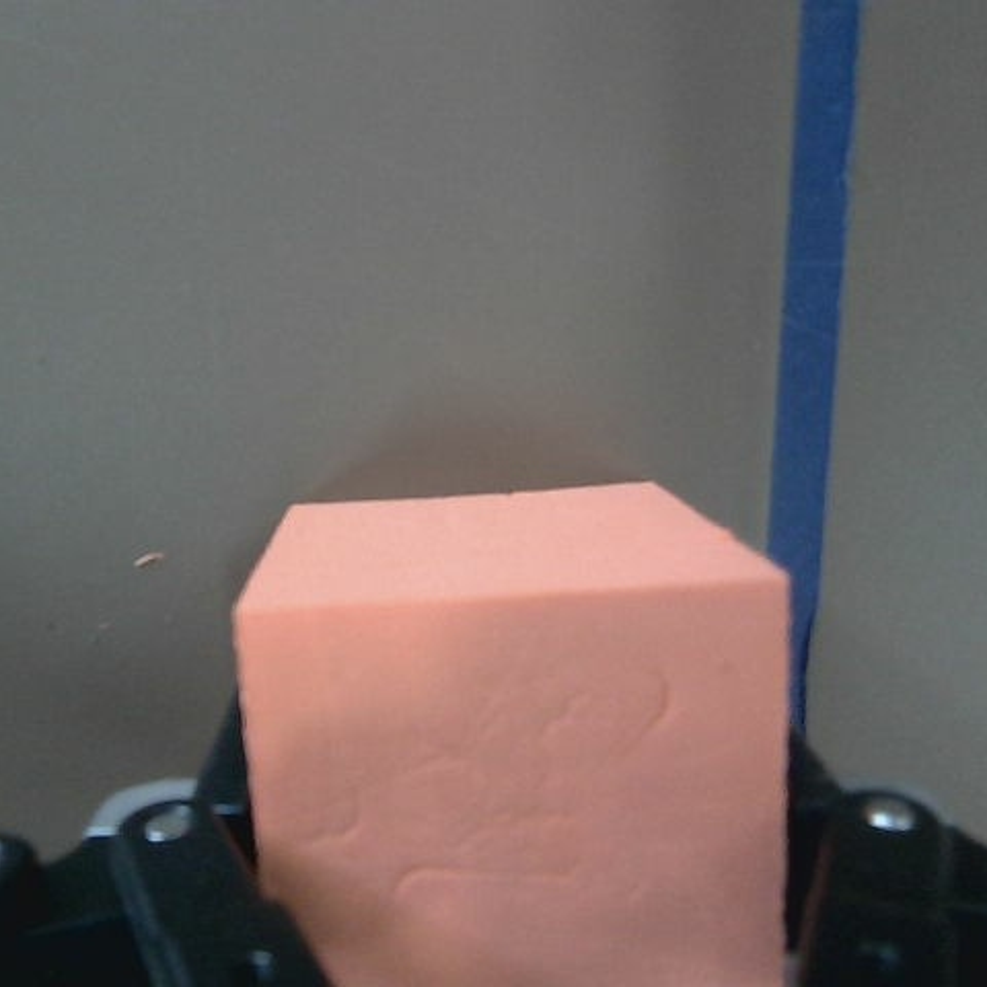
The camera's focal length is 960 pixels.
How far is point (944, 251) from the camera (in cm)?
16.0
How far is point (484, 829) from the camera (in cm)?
10.8
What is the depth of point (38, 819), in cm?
17.1
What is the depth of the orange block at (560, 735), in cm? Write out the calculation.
Physical span ≈ 5.9 cm
Opposite edges: (245, 735), (784, 735)
Apparent span = 784 - 245 = 539 px
Distance = focal length × physical span / apparent span = 960 × 5.9 / 539 = 10.5 cm
